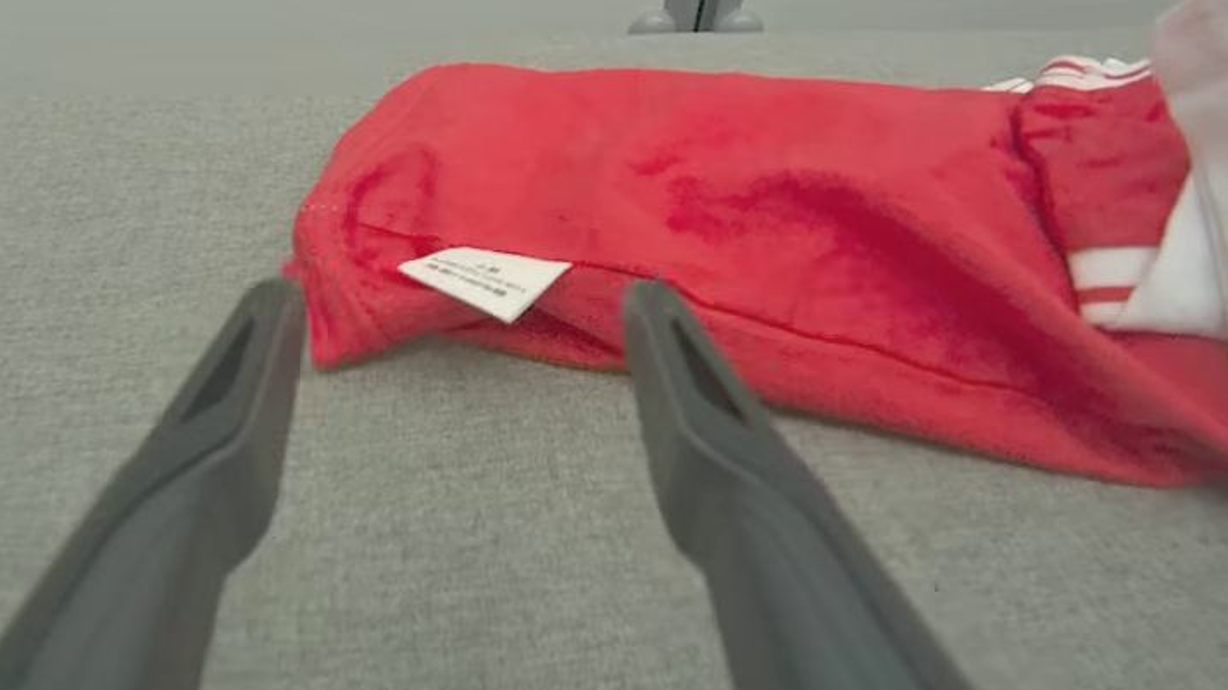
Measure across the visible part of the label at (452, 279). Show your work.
Real size ≈ 3.3 cm
Edges: (400, 271), (543, 294)
Size in the image = √((543 − 400)² + (294 − 271)²) = 145 px
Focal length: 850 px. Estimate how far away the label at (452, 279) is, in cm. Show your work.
Depth = focal length × real size / size in the image = 850 × 3.3 / 145 = 19.3 cm
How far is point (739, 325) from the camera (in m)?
0.181
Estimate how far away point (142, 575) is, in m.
0.067
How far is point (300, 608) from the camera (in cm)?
15.1
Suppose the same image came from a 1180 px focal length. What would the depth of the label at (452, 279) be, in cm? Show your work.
Depth = focal length × real size / size in the image = 1180 × 3.3 / 145 = 26.9 cm
